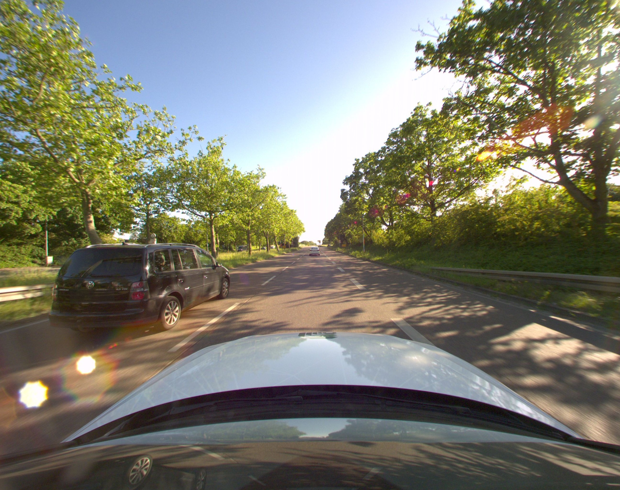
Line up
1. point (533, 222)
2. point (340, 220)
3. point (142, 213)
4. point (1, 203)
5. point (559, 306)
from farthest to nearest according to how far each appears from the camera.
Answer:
point (340, 220) → point (1, 203) → point (142, 213) → point (533, 222) → point (559, 306)

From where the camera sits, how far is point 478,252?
12.3 m

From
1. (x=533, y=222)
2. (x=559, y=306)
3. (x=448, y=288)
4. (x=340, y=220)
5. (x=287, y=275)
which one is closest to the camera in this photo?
(x=559, y=306)

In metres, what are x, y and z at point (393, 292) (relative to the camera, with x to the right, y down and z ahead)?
(2.70, 1.63, 7.92)

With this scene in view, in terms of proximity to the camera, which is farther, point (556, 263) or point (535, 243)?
point (535, 243)

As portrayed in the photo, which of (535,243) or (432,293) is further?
(535,243)

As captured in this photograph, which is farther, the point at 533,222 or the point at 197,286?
the point at 533,222

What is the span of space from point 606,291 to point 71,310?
30.5 ft

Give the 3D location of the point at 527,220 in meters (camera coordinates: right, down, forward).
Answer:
(8.91, -0.94, 9.68)

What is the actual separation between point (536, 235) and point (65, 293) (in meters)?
15.2

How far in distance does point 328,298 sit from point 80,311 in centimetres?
537

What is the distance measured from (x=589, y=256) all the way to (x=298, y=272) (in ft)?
39.6

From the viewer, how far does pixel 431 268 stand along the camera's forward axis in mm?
11825

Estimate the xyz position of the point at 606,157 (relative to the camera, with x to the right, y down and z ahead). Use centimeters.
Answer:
(948, -276, 752)

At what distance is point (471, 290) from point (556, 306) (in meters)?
2.74

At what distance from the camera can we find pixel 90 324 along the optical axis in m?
2.99

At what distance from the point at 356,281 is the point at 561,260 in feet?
23.5

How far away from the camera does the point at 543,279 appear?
612 cm

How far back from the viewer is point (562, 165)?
839 centimetres

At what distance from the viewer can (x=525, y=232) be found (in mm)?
9832

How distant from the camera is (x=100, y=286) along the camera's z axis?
10.2 ft

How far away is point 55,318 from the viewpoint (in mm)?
2975

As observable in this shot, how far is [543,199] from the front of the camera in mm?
9684
